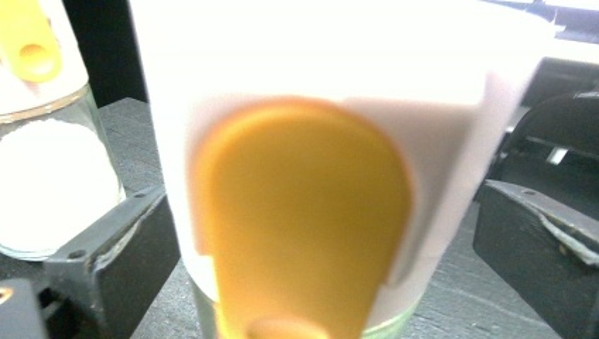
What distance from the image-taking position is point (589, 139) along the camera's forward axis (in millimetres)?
765

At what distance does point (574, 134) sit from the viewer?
0.775 metres

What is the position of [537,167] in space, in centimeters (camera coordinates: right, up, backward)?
(72.4, 0.5, -92.5)

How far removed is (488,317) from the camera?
0.204 m

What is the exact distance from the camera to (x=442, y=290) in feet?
0.712

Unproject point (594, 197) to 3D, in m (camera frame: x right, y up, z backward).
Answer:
(0.793, -0.075, -0.821)

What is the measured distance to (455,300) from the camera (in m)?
0.212

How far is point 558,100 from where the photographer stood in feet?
2.550

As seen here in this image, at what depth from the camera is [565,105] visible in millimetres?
770

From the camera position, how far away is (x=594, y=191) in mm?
843

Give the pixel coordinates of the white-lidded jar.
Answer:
[304,170]
